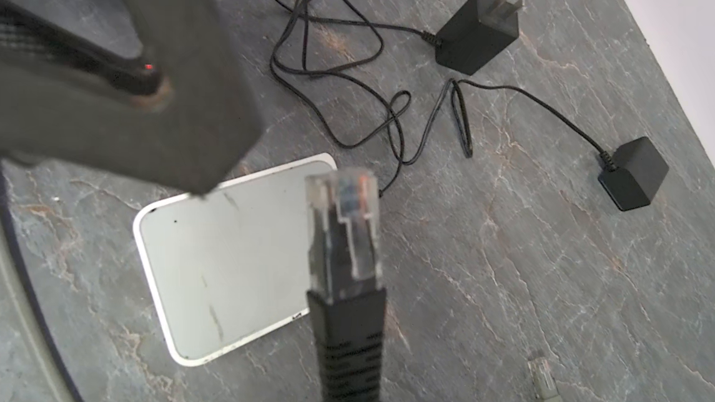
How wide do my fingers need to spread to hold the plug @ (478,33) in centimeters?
3.9 centimetres or so.
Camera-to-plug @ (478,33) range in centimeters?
Around 27.9 centimetres.
